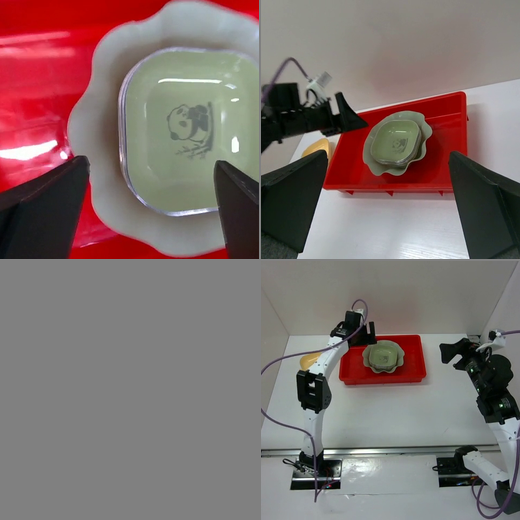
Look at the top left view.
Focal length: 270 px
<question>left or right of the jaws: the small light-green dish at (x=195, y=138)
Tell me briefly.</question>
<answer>To line up with the small light-green dish at (x=195, y=138), the gripper must shift right.</answer>
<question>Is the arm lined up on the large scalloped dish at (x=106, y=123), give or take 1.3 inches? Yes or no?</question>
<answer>No.</answer>
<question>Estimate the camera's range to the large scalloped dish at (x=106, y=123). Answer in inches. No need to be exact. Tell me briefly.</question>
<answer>The large scalloped dish at (x=106, y=123) sits 9 inches from the camera.</answer>
